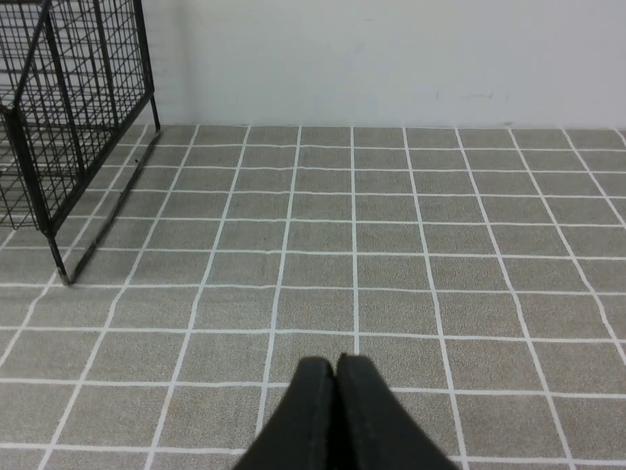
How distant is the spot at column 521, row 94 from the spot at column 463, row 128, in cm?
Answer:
It comes to 7.2 centimeters.
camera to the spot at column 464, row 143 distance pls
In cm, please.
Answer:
67.9 centimeters from the camera.
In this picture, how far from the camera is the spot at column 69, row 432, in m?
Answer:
Somewhere near 0.369 meters.
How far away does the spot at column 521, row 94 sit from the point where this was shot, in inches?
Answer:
It's roughly 27.5 inches from the lens.
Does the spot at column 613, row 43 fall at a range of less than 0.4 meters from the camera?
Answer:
no
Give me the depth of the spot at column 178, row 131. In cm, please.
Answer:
The camera is 71.5 centimeters from the spot at column 178, row 131.
